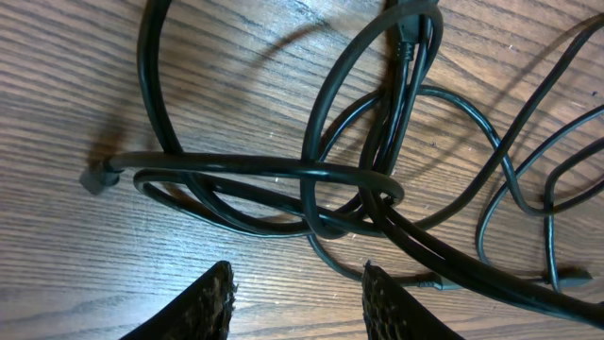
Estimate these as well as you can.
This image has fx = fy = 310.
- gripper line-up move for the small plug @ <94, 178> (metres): 0.089 left and 0.011 up
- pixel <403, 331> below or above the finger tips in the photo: below
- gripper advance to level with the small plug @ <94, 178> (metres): 0.045
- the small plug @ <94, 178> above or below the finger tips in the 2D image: above
